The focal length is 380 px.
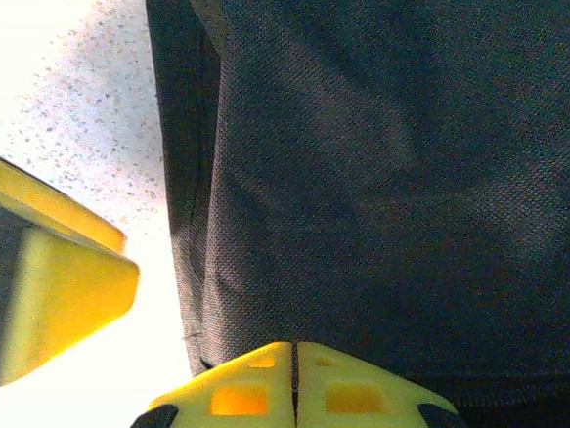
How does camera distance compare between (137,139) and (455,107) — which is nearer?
(455,107)

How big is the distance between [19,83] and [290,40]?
230 millimetres

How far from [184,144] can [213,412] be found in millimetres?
142

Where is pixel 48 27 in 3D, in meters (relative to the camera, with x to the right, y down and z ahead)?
(-0.170, -0.134, 0.277)

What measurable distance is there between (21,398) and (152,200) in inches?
6.30

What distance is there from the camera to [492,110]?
141 millimetres

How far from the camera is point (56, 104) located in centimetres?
27.0

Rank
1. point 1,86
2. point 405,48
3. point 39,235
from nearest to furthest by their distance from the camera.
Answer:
point 39,235 → point 405,48 → point 1,86

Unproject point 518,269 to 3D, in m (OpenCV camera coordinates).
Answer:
(0.083, 0.020, 0.133)

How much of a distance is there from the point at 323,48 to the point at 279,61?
1.9 centimetres

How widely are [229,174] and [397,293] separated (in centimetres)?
8.0

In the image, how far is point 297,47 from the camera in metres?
0.157

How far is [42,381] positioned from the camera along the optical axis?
0.252m

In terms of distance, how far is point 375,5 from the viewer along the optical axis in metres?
0.158

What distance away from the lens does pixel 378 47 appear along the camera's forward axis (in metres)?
0.155

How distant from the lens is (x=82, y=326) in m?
0.093

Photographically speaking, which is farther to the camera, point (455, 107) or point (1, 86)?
point (1, 86)

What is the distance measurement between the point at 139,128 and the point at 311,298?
0.582 feet

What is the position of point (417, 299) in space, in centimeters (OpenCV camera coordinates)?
(4.9, 3.2, 14.0)

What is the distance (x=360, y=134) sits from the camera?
5.93 inches

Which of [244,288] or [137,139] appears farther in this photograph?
[137,139]

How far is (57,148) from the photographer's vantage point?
26.7 centimetres

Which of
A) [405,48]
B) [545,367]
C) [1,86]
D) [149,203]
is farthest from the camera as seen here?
[1,86]
